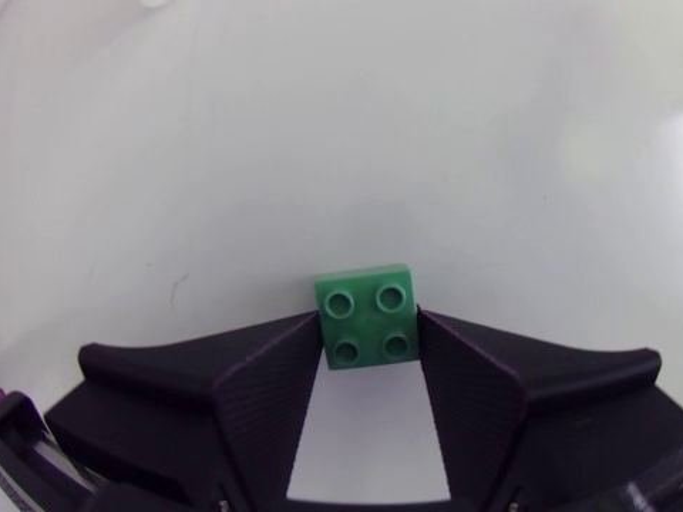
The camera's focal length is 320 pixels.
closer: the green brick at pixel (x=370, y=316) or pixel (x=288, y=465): pixel (x=288, y=465)
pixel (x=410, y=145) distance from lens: 115 mm
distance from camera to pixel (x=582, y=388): 33 mm
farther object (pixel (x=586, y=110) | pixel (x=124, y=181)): pixel (x=124, y=181)
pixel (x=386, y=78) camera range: 114 mm
